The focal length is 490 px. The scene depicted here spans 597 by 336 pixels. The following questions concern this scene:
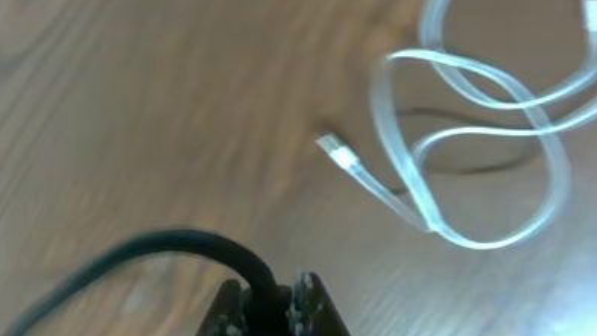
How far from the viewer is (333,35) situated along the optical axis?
0.323 m

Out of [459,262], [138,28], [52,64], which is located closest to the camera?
[459,262]

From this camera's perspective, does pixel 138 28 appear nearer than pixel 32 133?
Yes

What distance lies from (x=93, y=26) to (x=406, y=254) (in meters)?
0.292

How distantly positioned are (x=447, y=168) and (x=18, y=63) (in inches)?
14.11

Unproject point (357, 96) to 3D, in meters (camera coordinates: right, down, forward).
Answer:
(0.038, -0.047, 0.324)

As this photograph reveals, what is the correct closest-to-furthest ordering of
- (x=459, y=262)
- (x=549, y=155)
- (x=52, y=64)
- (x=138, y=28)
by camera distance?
(x=549, y=155)
(x=459, y=262)
(x=138, y=28)
(x=52, y=64)

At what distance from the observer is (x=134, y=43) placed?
1.210 feet

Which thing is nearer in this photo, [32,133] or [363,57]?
[363,57]

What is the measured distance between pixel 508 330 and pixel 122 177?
294 mm

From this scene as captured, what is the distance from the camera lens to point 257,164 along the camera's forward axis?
35.1cm

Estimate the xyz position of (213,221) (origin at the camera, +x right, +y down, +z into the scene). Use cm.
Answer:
(-6.4, 4.0, 36.8)

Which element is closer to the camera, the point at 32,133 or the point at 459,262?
the point at 459,262

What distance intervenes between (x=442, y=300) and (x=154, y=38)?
27.3cm

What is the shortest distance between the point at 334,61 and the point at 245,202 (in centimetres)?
11.9

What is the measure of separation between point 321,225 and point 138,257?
15.6 cm

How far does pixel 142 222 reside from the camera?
38.7cm

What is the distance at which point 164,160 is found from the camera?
0.374 m

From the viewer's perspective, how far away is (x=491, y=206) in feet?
1.015

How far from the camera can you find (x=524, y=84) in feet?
0.967

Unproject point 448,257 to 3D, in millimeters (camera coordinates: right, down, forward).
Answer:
(94, 56, 321)

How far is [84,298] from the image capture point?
1.362 feet

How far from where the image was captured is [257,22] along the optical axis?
0.337m
